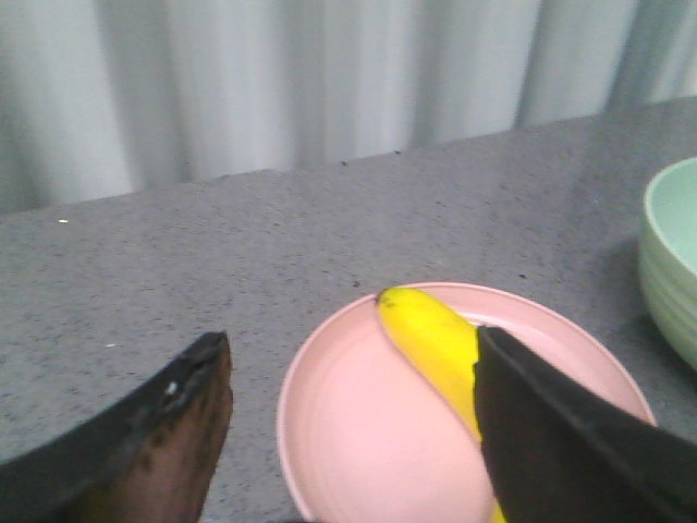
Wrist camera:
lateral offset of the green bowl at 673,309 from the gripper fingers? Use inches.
About 7.3 inches right, I think.
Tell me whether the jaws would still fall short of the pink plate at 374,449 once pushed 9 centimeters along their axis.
yes
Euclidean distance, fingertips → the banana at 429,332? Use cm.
The fingertips are 20.9 centimeters from the banana at 429,332.
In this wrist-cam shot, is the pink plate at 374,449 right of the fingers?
yes
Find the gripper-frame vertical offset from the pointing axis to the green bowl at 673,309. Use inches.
For the arm to point straight at the green bowl at 673,309, its up/down shift in the gripper's frame is 2.8 inches down.
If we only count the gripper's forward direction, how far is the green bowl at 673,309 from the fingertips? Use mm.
Roughly 172 millimeters ahead of the tips.
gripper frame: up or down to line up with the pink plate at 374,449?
In the gripper's own frame, the vertical direction toward the pink plate at 374,449 is down.
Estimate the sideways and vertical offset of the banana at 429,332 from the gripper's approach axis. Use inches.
The alignment correction needed for the banana at 429,332 in the tool frame is 2.0 inches right and 3.6 inches down.
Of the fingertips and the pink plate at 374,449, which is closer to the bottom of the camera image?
The pink plate at 374,449 is closer to the bottom edge than the fingertips.
